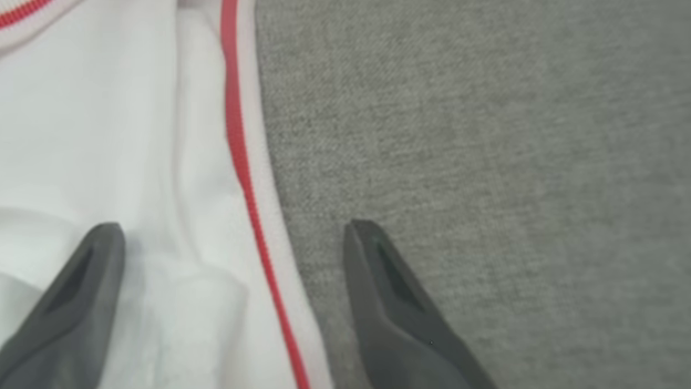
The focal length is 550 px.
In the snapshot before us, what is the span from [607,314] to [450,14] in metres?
0.060

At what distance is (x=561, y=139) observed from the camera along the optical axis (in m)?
0.101

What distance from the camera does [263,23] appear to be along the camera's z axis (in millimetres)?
115

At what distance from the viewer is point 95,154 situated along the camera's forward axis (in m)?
0.098

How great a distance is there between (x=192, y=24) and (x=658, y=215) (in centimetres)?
8.9

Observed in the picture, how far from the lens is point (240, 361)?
0.086 metres

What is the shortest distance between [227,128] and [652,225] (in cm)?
7.1

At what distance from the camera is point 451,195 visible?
0.098m

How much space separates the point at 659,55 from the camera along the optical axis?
0.106m

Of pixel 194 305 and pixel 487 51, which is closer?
pixel 194 305

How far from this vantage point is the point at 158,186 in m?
0.095

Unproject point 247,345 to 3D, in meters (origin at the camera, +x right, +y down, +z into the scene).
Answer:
(-0.015, 0.024, 0.087)

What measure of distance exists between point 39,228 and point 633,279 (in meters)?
0.098

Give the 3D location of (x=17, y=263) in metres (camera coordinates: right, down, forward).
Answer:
(-0.058, 0.013, 0.090)

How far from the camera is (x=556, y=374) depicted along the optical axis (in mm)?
88

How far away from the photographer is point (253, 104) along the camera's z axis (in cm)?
10.6

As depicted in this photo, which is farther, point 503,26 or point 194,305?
point 503,26

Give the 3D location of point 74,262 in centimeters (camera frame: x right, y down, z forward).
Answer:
(-4.3, 1.1, 8.2)
